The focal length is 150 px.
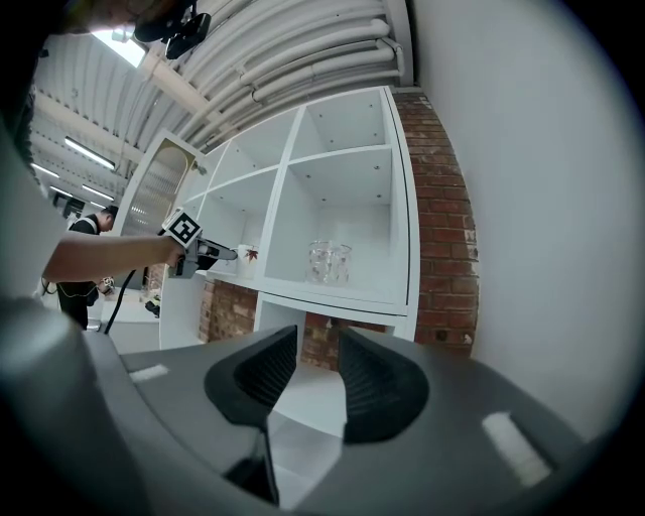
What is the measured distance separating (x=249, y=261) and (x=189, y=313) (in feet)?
2.286

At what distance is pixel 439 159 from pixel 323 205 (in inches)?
22.61

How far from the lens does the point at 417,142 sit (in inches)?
22.32

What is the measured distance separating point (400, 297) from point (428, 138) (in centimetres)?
82.1

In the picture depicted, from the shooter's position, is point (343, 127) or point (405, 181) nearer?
point (405, 181)

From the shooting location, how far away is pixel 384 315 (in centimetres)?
21.3

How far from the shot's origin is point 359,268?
47.9cm

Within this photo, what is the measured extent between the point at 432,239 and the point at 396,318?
429 millimetres

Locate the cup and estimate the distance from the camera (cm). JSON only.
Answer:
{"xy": [246, 260], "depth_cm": 40.2}

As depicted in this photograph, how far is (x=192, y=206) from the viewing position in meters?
0.656

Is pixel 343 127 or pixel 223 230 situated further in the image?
pixel 223 230

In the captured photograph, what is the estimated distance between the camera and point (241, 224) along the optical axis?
27.82 inches

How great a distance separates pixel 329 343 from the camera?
534 millimetres

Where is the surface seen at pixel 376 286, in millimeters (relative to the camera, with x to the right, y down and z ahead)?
(173, 104, 446)

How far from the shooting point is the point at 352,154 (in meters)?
0.309

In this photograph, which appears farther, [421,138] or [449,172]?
[421,138]

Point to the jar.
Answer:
(328, 262)

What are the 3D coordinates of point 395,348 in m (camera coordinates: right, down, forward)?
(0.038, 0.048, 0.065)

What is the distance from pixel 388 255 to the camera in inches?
17.76
